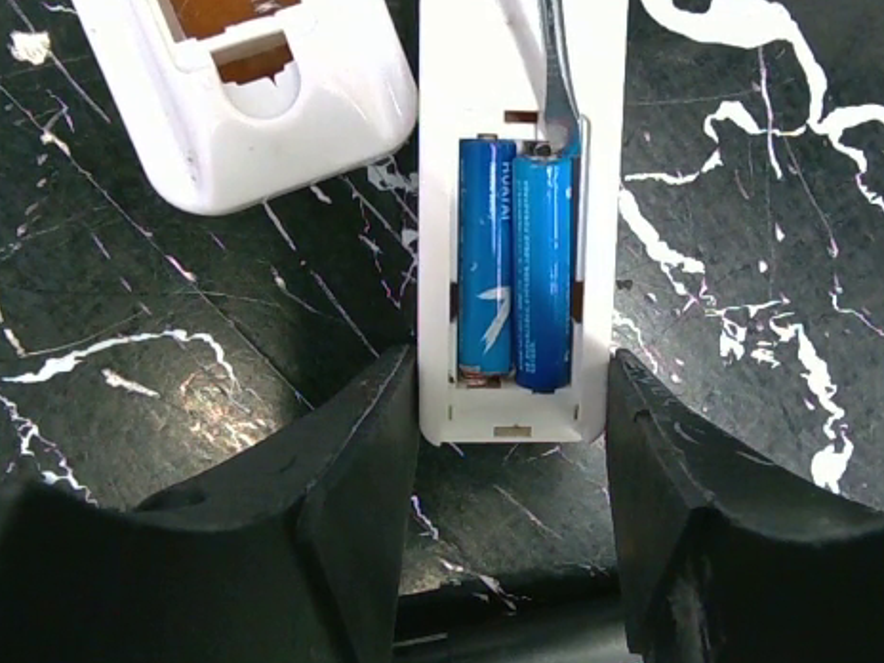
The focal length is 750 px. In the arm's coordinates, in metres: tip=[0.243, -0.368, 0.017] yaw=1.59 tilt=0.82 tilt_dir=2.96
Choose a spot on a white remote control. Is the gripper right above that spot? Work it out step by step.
White remote control: pixel (517, 18)
Spot straight below the gripper: (509, 368)
Gap right in the image ≈ -0.003 m
Gap up in the image ≈ 0.064 m
Image right, in the arm's axes = (cos(yaw), sin(yaw)) = (cos(1.59), sin(1.59)) = (-0.019, 1.000)
Image up, in the arm's axes = (-sin(yaw), cos(yaw)) = (-1.000, -0.019)
Move = gap right × image right + gap up × image up = -0.003 × (-0.019, 1.000) + 0.064 × (-1.000, -0.019) = (-0.064, -0.004) m
Goal = tip + move = (0.243, -0.368) + (-0.064, -0.004) = (0.179, -0.372) m
Distance to move = √((-0.064)² + (-0.004)²) = 0.064 m
Lined up (within 0.02 m)? 0.064 ≥ 0.02, so no
